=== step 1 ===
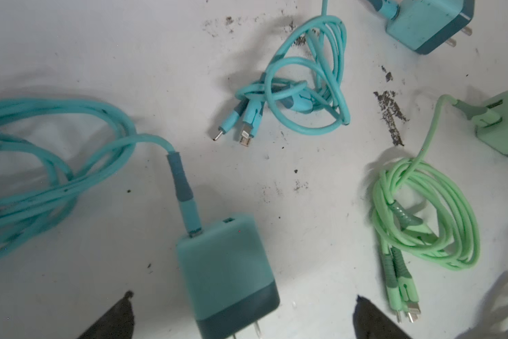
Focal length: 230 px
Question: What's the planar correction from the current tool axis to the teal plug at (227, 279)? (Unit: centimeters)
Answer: That's 0.7 centimetres to the left and 0.1 centimetres up.

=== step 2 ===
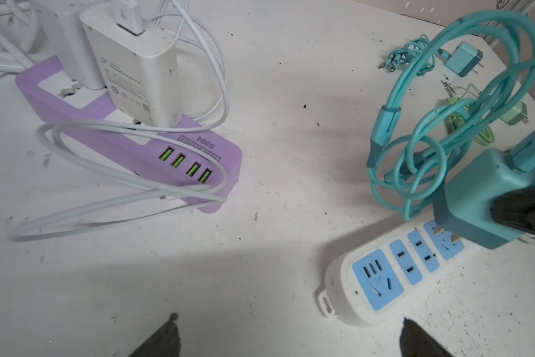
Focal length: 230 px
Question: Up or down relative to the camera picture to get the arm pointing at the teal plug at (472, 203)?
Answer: It has to go up to point at the teal plug at (472, 203).

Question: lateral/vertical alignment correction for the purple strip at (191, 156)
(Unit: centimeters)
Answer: Move the gripper 7.2 centimetres to the left and 3.5 centimetres up.

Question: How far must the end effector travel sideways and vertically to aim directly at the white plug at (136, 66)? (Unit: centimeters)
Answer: Jog 8.6 centimetres to the left and 9.0 centimetres up.

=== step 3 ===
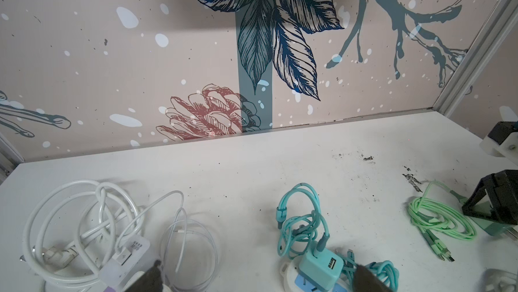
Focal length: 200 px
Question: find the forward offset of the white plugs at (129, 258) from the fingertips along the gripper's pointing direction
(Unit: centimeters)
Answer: 8.3 centimetres ahead.

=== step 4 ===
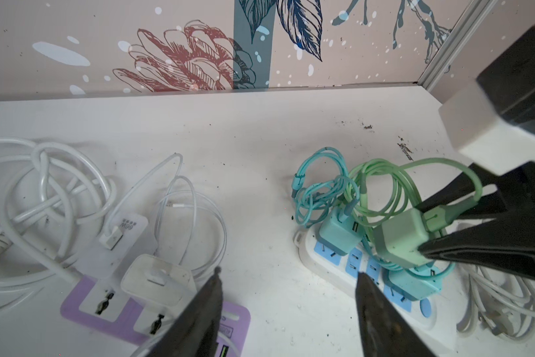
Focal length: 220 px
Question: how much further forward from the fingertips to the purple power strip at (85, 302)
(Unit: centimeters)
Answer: Approximately 5.5 centimetres.

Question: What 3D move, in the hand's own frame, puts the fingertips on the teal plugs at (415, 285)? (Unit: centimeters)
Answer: Should be 13.6 centimetres to the right, 13.3 centimetres down and 8.9 centimetres forward.

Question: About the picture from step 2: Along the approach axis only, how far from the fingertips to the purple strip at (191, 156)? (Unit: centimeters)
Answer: About 10.6 centimetres along the axis.

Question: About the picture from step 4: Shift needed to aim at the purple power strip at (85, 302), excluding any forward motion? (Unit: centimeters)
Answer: The offset is 17.4 centimetres to the left and 10.3 centimetres down.

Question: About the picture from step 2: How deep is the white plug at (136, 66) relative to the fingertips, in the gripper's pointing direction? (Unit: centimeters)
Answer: Something like 8.8 centimetres.

